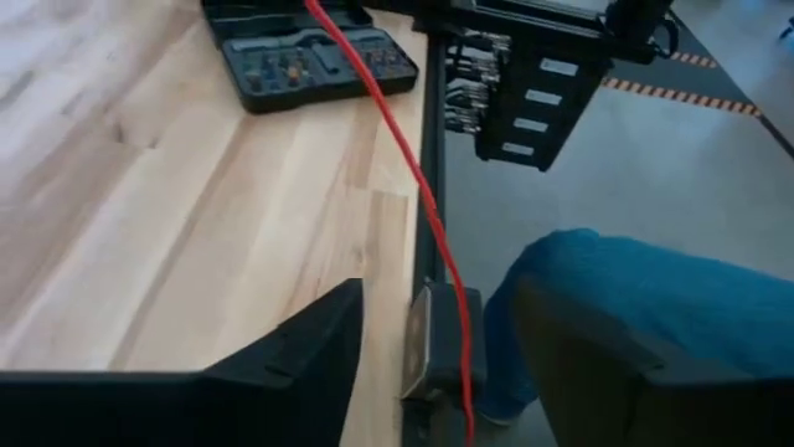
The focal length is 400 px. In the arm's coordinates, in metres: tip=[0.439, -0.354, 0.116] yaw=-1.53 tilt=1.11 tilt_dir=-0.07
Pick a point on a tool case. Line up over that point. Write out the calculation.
Tool case: pixel (310, 56)
Spot straight below the gripper: (373, 423)
Offset right in the image ≈ -0.073 m
Offset up in the image ≈ 0.285 m
Image right, in the arm's axes = (cos(yaw), sin(yaw)) = (cos(-1.53), sin(-1.53)) = (0.041, -0.999)
Image up, in the arm's axes = (-sin(yaw), cos(yaw)) = (0.999, 0.041)
Move = offset right * image right + offset up * image up = -0.073 * (0.041, -0.999) + 0.285 * (0.999, 0.041) = (0.282, 0.085) m
New position = tip + move = (0.439, -0.354) + (0.282, 0.085) = (0.721, -0.269) m
Length of the move = sqrt(0.282^2 + 0.085^2) = 0.295 m
Lined up before moving (within 0.02 m)? 0.295 >= 0.02, so no
